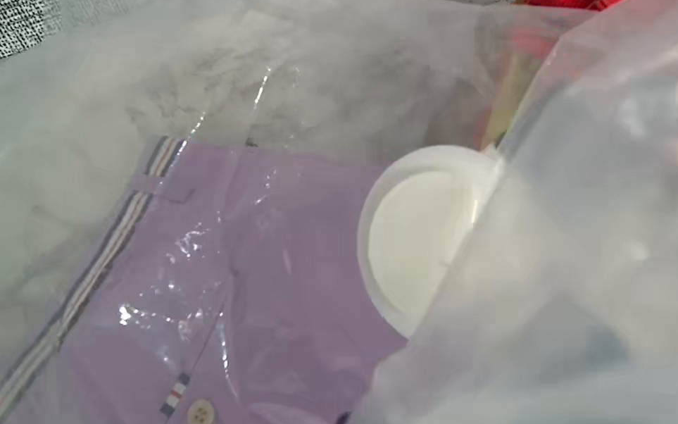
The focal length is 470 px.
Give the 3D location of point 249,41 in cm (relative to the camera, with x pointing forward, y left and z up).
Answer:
(42.0, 8.1, 14.7)

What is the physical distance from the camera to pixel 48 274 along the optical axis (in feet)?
1.109

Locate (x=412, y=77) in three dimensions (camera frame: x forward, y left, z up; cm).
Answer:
(39.5, -6.4, 10.9)

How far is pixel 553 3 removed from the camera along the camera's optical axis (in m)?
0.239

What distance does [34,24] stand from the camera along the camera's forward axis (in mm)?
432

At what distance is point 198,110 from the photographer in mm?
393

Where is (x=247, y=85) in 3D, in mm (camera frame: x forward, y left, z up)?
(404, 79, 104)

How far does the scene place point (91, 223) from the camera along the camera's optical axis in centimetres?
35.3

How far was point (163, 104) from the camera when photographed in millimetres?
395

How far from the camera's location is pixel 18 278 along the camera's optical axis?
13.29 inches

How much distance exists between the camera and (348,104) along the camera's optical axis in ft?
1.289

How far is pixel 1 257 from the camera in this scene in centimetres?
34.4
